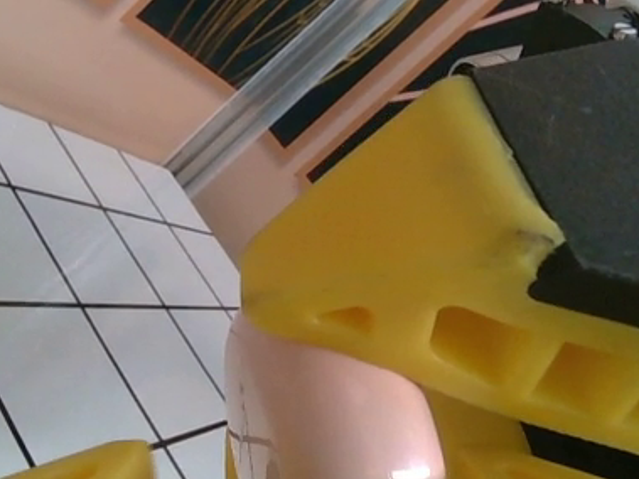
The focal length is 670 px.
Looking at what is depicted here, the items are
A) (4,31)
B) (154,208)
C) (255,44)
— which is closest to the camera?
(4,31)

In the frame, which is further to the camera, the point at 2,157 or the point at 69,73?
the point at 69,73

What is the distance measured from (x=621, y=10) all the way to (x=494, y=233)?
11.9 cm

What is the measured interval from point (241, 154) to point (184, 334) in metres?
0.349

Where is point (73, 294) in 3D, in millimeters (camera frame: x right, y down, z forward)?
(-154, 34, 411)

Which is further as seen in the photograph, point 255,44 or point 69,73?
point 255,44

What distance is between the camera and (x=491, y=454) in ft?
0.276

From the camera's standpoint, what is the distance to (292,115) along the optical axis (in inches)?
31.03

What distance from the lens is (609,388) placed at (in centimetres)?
7.5

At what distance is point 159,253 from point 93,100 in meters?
0.175

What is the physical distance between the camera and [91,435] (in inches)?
13.26

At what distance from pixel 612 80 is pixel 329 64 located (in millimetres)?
706

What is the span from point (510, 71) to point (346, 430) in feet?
0.165

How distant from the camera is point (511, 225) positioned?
0.067 m

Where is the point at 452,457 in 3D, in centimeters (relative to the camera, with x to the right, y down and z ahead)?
(1.7, 2.8, 8.7)

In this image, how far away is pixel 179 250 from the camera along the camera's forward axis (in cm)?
60.4

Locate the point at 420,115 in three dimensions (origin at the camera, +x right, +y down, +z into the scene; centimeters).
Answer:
(1.3, -1.6, 8.5)

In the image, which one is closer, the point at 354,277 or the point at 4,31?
the point at 354,277

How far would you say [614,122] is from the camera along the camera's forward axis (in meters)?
0.081

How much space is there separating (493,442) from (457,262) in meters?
0.033

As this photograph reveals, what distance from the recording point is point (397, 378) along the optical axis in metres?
0.081

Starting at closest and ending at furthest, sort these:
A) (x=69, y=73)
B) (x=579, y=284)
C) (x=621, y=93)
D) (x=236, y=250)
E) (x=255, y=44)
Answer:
(x=579, y=284) < (x=621, y=93) < (x=69, y=73) < (x=255, y=44) < (x=236, y=250)

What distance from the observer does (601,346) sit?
0.229ft
